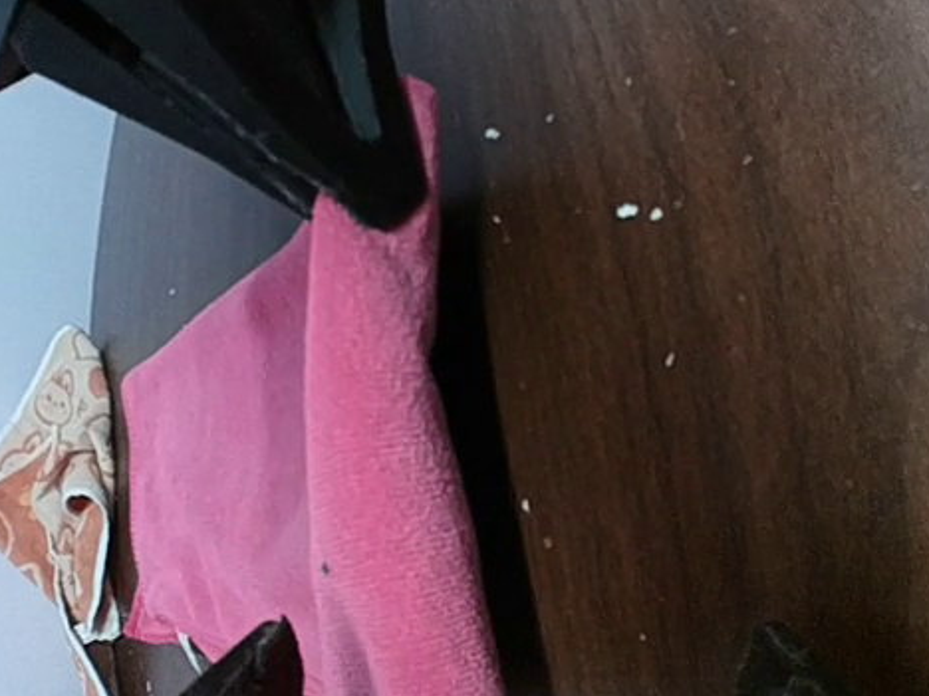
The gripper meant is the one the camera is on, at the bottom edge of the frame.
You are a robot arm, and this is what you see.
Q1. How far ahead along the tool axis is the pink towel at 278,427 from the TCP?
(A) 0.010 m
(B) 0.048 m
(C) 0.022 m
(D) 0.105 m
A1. (D)

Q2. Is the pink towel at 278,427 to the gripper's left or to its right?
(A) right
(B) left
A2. (B)

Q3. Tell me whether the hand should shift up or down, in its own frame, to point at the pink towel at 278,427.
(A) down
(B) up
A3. (A)

